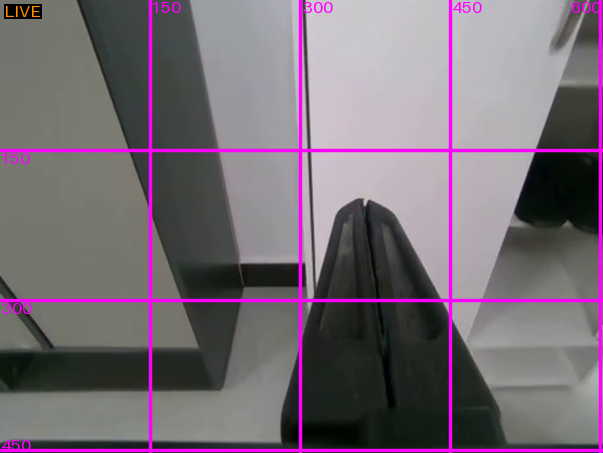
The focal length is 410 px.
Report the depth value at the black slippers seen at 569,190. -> 60.8 centimetres
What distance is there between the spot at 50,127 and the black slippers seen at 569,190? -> 68.2 centimetres
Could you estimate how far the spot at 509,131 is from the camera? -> 41.8 centimetres
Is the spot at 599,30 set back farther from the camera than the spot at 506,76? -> yep
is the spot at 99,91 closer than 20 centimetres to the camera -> nope
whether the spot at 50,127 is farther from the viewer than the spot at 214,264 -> nope
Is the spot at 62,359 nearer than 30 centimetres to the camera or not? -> nope
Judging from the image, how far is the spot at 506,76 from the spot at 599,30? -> 34.3 centimetres
